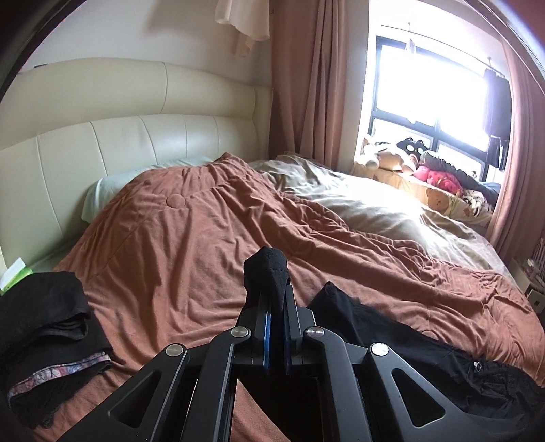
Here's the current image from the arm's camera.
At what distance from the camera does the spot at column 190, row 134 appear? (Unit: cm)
83.1
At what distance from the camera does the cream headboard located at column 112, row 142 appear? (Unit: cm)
50.3
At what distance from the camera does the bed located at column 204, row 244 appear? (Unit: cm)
48.5
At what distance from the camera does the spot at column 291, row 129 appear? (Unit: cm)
130.0
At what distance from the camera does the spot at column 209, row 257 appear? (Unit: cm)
47.2
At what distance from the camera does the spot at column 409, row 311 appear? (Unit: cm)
38.6
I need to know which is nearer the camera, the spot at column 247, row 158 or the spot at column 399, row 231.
spot at column 399, row 231
